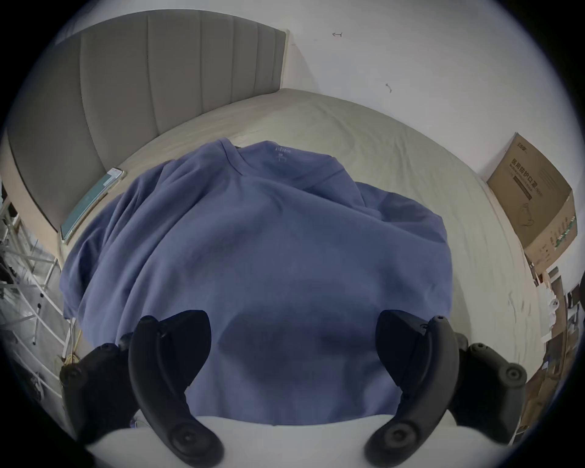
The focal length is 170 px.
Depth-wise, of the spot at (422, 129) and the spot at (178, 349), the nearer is the spot at (178, 349).
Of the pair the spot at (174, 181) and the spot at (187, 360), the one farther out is the spot at (174, 181).
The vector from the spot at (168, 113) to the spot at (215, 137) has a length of 190 millimeters.
